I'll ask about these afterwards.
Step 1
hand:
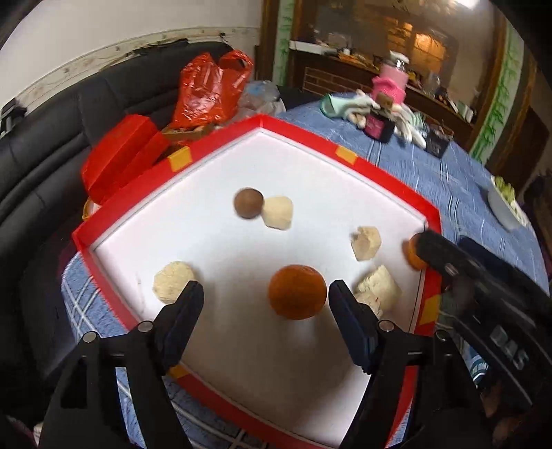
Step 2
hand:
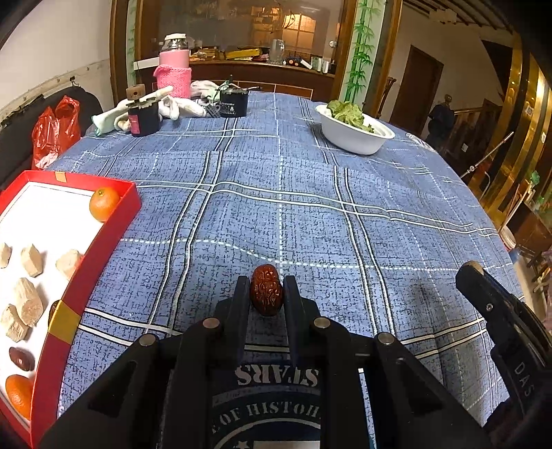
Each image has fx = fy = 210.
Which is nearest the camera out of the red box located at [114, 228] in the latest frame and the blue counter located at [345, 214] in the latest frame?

The red box.

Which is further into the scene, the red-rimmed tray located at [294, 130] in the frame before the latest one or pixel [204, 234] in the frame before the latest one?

The red-rimmed tray located at [294, 130] in the frame before the latest one.

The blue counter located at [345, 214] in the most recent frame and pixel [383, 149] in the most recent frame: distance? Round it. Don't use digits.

Eleven inches.

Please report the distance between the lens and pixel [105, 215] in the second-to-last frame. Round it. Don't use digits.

Five inches.

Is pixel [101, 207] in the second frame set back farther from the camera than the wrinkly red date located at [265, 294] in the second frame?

Yes.

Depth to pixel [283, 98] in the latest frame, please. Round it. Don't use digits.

Nineteen inches.

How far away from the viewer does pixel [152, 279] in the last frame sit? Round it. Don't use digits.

Five inches.

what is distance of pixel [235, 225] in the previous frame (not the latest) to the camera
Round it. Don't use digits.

Seven inches.

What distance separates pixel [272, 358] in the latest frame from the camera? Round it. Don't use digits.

Four inches.

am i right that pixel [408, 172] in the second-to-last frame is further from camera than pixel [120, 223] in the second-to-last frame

Yes.

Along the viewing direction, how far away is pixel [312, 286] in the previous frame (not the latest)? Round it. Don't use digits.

Four inches.

